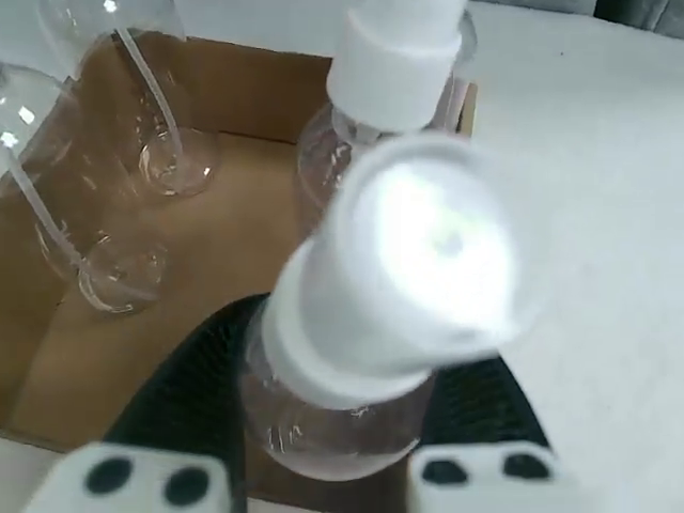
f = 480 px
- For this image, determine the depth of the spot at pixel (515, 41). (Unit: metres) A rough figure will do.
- approximately 0.28 m
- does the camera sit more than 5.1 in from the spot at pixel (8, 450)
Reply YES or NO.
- YES
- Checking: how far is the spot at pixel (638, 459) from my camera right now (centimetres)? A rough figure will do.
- approximately 17 cm
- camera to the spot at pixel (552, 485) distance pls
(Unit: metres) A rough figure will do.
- approximately 0.08 m
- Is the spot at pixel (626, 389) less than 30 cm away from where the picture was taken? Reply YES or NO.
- YES
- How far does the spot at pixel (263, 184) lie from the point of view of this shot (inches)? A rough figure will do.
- approximately 9 in
